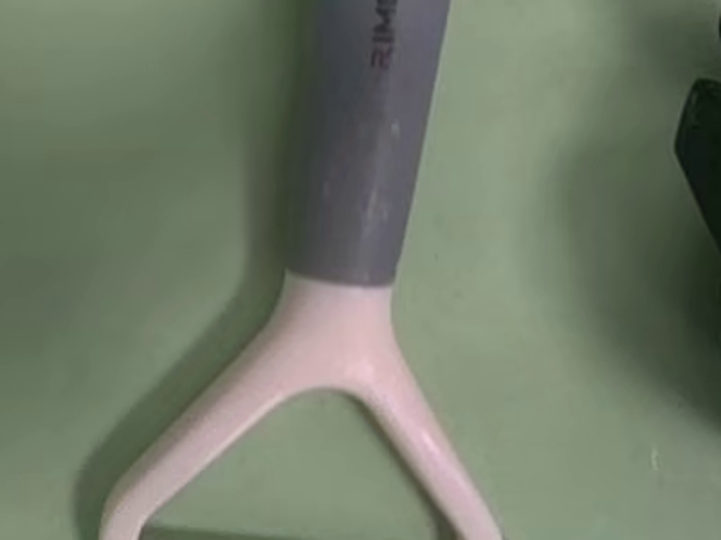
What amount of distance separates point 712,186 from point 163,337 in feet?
0.33

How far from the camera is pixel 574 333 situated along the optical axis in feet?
0.69

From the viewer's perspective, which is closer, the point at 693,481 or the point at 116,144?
the point at 116,144

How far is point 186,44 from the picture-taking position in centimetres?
19.0

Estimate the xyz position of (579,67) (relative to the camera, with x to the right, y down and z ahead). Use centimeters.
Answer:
(3.6, -3.5, 20.5)

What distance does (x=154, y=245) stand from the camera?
0.19 metres

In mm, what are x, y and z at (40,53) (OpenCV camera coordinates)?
(-53, -36, 185)

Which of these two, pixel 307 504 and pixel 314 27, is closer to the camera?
pixel 314 27

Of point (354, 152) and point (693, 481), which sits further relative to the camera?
point (693, 481)

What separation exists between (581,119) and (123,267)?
82 mm

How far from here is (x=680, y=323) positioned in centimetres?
21.4

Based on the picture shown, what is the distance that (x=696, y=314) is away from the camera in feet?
0.70

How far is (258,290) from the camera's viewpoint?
7.78 inches

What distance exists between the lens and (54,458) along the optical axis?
0.19m

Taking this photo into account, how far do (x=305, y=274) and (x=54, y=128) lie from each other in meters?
0.05

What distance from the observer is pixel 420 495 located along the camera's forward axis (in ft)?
0.68

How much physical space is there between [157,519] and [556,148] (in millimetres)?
92

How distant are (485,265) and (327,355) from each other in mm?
34

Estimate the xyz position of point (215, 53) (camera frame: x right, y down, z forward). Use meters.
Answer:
(-0.024, -0.036, 0.191)

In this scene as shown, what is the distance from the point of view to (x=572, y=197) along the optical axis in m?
0.21
